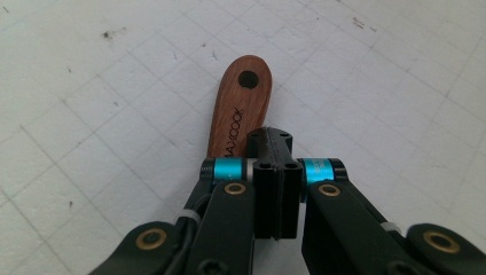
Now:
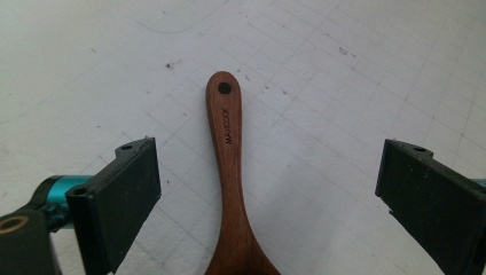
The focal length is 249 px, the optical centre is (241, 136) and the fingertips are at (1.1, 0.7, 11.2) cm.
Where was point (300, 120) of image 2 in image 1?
[284, 120]
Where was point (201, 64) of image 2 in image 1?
[152, 35]
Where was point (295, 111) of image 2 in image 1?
[277, 106]
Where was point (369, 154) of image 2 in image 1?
[384, 175]
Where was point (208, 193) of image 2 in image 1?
[126, 224]
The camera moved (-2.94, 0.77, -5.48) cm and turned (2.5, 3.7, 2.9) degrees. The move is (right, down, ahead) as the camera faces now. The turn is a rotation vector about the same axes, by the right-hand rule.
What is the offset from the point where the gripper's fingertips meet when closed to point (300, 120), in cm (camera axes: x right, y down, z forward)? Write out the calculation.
Match in image 1: (284, 120)
Lens distortion: small
With the camera's turn undone = (284, 120) rotated by (-2.5, -3.7, -2.9) degrees = (267, 129)
Shift in x = 267 - 300 = -33 px
Pixels from centre = 267 - 241 = 26 px
Depth = (focal length * move right - pixels from centre * move ahead) / shift = (249 * (-2.94) - 26 * (-5.48)) / (-33) = (-732.06 - (-142.48)) / (-33) = -589.58 / (-33) = 17.9 cm
Right of the camera = (x - centre x) * depth / focal length = (300 - 241) * 17.9 / 249 = 4.2 cm
Down from the camera = (y - centre y) * depth / focal length = (120 - 136) * 17.9 / 249 = -1.2 cm
Offset = (right, down, depth) - fingertips = (4.2, -1.2, 17.9) - (1.1, 0.7, 11.2) = (3.1, -1.9, 6.7) cm
Between the fingers? no
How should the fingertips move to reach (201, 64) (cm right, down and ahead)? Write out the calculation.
Match in image 1: (152, 35)
Lens distortion: small
With the camera's turn undone = (152, 35) rotated by (-2.5, -3.7, -2.9) degrees = (130, 50)
Shift in x = 130 - 201 = -71 px
Pixels from centre = 130 - 241 = -111 px
Depth = (focal length * move right - pixels from centre * move ahead) / shift = (249 * (-2.94) - (-111) * (-5.48)) / (-71) = (-732.06 - 608.28) / (-71) = -1340.34 / (-71) = 18.9 cm
Right of the camera = (x - centre x) * depth / focal length = (201 - 241) * 18.9 / 249 = -3.0 cm
Down from the camera = (y - centre y) * depth / focal length = (64 - 136) * 18.9 / 249 = -5.5 cm
Offset = (right, down, depth) - fingertips = (-3.0, -5.5, 18.9) - (1.1, 0.7, 11.2) = (-4.1, -6.2, 7.7) cm
Between the fingers? no
